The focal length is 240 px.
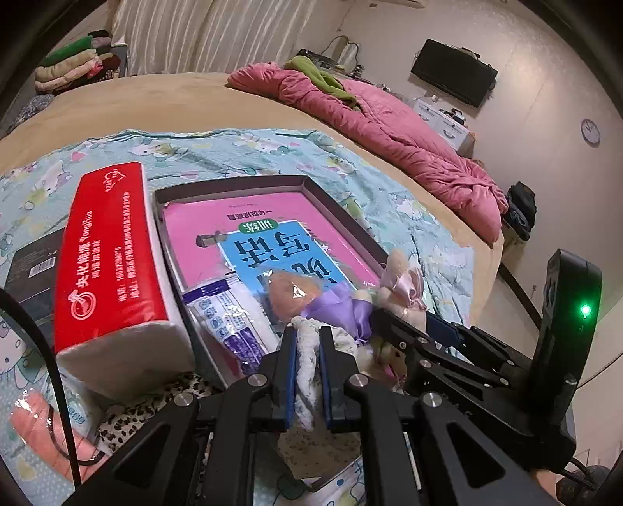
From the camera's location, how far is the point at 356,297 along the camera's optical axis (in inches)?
6.94

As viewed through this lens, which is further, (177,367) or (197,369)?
(197,369)

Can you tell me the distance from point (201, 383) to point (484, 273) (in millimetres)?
601

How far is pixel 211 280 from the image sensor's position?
0.552 ft

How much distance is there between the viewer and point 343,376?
0.084 m

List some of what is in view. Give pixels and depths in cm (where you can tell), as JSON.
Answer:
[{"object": "cream floral cloth", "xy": [306, 374], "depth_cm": 9.8}, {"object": "bunny", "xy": [401, 284], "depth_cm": 16.5}, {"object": "purple dress", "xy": [335, 308], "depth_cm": 16.4}, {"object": "red tissue pack", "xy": [105, 249], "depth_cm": 10.0}, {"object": "black box", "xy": [31, 269]}, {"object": "pink quilt", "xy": [389, 129], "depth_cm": 70.3}]

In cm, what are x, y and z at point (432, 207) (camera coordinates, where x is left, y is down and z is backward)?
(-31.9, -16.8, -54.7)

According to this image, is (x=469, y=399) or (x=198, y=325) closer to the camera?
(x=469, y=399)

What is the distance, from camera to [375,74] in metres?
1.939

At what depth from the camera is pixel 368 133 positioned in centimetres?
66.8

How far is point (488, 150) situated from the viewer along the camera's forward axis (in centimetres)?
146.9

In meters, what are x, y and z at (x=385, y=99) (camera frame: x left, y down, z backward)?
(-0.350, -0.791, -0.846)

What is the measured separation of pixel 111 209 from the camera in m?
0.119

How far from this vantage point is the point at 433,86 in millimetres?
1570

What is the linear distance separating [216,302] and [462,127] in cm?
213.5

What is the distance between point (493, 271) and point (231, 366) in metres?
0.685

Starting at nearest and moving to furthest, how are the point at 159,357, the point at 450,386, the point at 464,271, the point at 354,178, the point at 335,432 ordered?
the point at 335,432
the point at 450,386
the point at 159,357
the point at 464,271
the point at 354,178

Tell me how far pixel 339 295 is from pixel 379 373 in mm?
66
